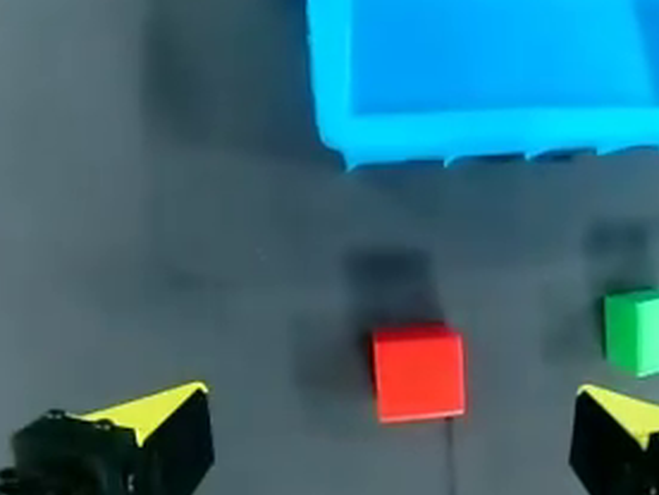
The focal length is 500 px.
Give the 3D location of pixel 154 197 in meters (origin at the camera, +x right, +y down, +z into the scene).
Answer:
(-0.074, -0.020, 0.202)

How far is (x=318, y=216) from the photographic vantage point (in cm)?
19.7

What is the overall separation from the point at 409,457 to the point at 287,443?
0.050 metres

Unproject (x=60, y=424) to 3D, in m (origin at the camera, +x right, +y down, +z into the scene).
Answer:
(-0.050, 0.033, 0.080)

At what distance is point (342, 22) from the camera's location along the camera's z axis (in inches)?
5.01

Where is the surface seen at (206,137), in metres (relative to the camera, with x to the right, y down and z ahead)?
(-0.052, -0.045, 0.201)

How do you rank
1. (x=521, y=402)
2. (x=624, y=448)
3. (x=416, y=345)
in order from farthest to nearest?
(x=521, y=402), (x=416, y=345), (x=624, y=448)

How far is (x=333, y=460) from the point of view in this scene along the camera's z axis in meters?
0.194

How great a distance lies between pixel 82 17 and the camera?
0.209 m

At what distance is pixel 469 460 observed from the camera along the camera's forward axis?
0.625 ft

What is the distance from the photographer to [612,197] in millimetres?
190

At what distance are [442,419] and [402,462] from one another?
2.5 centimetres

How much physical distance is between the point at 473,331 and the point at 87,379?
0.167 m

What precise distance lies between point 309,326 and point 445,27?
0.443 feet

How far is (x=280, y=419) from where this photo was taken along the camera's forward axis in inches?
7.70

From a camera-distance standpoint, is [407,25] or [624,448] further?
[407,25]

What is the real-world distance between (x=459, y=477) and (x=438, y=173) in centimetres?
12.7

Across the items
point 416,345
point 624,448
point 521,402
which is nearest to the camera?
point 624,448

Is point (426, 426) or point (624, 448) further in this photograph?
point (426, 426)

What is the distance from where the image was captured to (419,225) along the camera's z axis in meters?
0.195

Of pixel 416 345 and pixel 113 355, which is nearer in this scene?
pixel 416 345

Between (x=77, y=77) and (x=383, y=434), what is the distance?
0.684 ft

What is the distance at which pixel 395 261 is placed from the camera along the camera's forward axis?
19.5 centimetres
